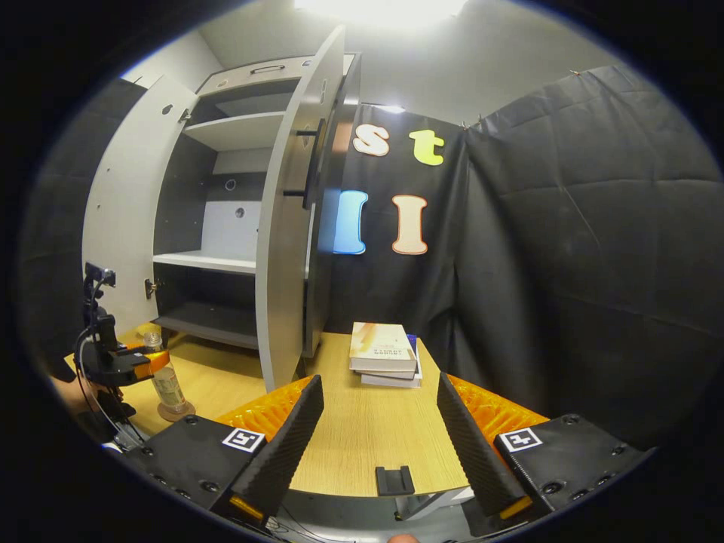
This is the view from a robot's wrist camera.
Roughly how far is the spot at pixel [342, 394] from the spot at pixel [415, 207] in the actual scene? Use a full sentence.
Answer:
The Euclidean distance from the spot at pixel [342, 394] to the spot at pixel [415, 207] measures 93.6 centimetres.
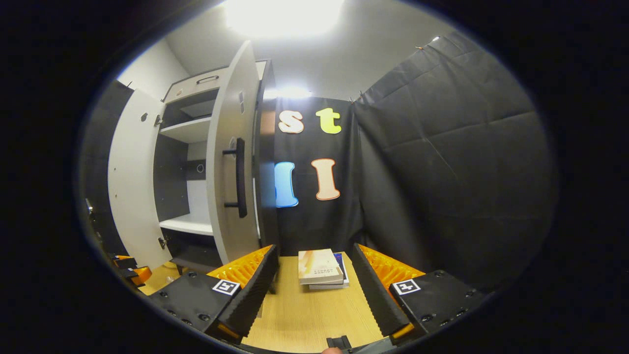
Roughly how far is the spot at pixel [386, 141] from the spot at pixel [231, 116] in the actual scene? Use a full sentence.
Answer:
The Euclidean distance from the spot at pixel [386, 141] to the spot at pixel [231, 116] measures 86.3 centimetres.
